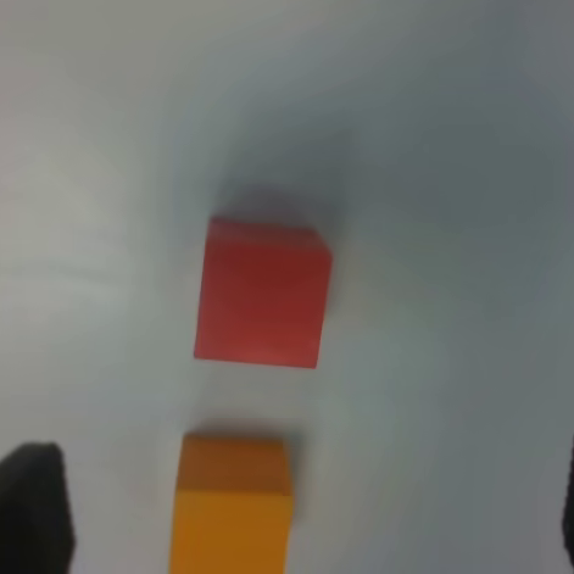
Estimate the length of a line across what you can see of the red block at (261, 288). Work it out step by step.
Physical size ≈ 4.0 cm
Opposite edges: (202, 283), (327, 295)
Apparent size = √((327 - 202)² + (295 - 283)²) = 126 px
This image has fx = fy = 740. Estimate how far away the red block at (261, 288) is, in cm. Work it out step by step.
Depth = focal length · physical size / apparent size = 740 · 4.0 / 126 = 23.5 cm
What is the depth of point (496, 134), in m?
0.27
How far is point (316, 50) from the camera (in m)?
0.26
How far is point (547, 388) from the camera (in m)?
0.30
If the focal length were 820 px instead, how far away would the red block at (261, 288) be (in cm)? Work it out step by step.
Depth = focal length · physical size / apparent size = 820 · 4.0 / 126 = 26.0 cm
